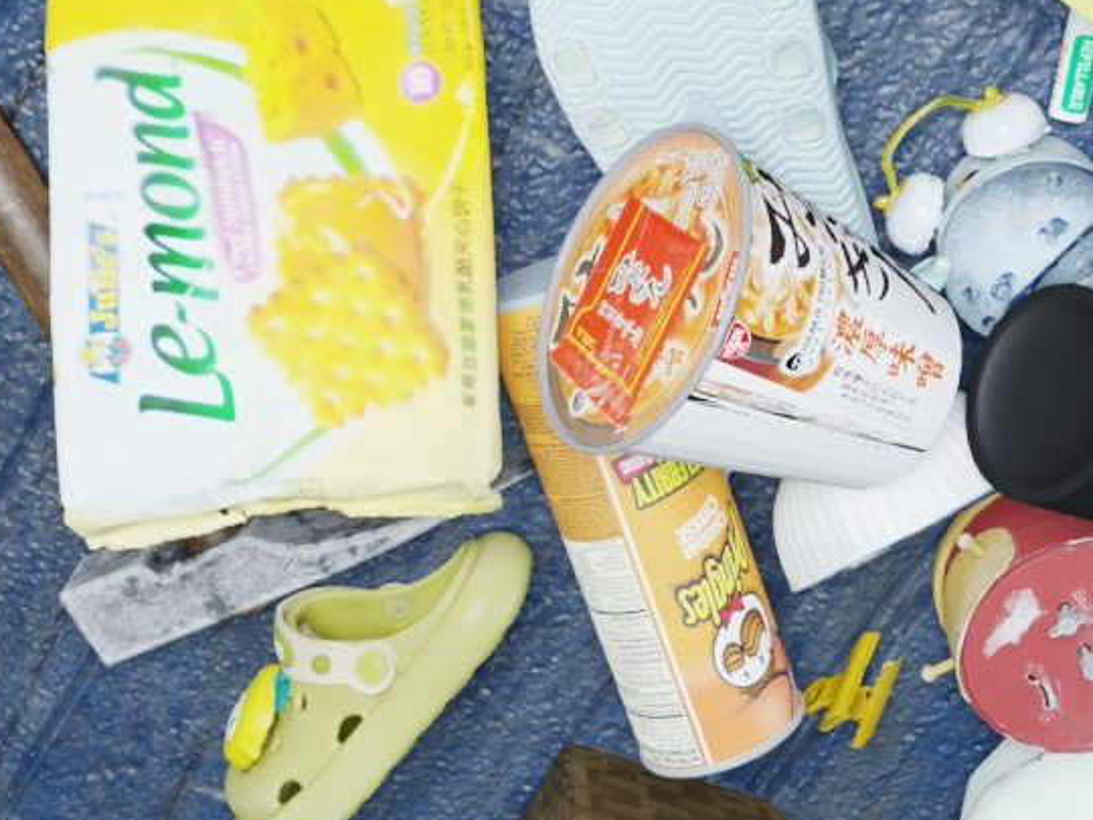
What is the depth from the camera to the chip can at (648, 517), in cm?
77.8
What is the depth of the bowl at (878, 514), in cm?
78.4
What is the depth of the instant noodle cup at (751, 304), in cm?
69.2
